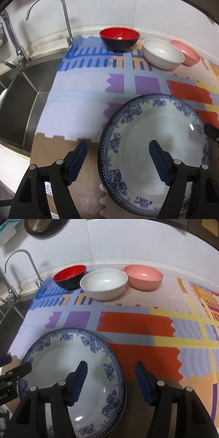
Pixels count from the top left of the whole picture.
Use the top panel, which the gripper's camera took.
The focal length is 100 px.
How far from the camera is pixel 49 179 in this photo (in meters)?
0.06

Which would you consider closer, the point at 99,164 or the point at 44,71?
the point at 99,164

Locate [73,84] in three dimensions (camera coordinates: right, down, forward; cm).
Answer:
(-8.6, -6.0, 23.4)

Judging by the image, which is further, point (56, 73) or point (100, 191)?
point (56, 73)

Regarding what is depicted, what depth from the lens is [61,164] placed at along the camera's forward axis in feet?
0.22

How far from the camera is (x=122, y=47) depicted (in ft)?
0.83

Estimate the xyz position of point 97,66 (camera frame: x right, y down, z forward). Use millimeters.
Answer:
(-35, -115, 260)

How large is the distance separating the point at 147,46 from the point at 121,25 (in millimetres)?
165

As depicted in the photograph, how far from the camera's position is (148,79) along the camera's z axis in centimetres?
23.5

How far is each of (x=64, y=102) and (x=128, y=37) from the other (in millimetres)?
284

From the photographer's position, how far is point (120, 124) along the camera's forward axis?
15.7 centimetres

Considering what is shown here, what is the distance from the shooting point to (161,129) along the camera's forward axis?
6.66 inches

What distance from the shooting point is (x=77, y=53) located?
29.8 centimetres

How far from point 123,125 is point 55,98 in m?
0.17

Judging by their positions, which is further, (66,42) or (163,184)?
(66,42)

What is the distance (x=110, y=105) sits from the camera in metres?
0.20

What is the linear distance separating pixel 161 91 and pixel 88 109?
16.7 centimetres

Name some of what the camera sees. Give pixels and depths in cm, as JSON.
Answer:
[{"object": "blue-patterned plate", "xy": [136, 140], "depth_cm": 15.9}]
